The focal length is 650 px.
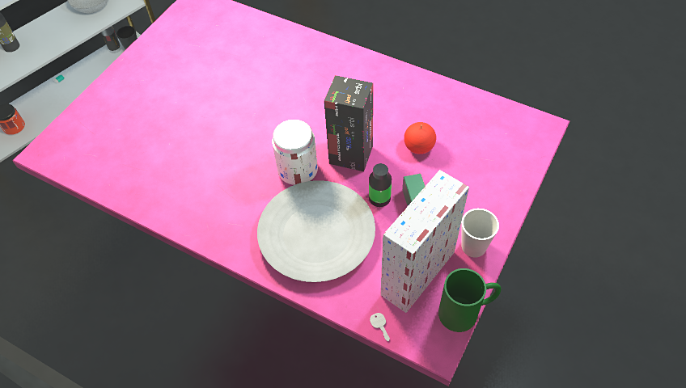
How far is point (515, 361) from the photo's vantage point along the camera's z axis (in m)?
2.030

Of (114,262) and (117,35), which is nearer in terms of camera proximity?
(114,262)

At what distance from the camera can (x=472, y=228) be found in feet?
4.129

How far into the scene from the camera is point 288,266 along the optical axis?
4.078 ft

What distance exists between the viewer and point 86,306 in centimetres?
218.1

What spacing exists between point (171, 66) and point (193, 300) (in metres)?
0.905

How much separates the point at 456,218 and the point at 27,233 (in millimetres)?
1815

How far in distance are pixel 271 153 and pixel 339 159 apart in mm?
156

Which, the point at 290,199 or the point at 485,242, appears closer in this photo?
the point at 485,242

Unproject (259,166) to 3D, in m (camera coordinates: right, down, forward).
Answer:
(-0.180, -0.060, 1.397)

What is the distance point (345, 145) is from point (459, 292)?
0.373 meters

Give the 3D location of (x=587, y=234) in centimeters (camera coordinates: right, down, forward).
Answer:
(85.7, 14.0, 227.9)

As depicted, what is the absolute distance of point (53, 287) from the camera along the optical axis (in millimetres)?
2225

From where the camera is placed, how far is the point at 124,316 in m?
2.157

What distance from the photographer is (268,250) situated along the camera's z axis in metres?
1.259

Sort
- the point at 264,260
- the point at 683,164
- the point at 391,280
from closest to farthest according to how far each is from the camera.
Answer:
the point at 391,280
the point at 264,260
the point at 683,164

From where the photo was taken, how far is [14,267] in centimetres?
227.3
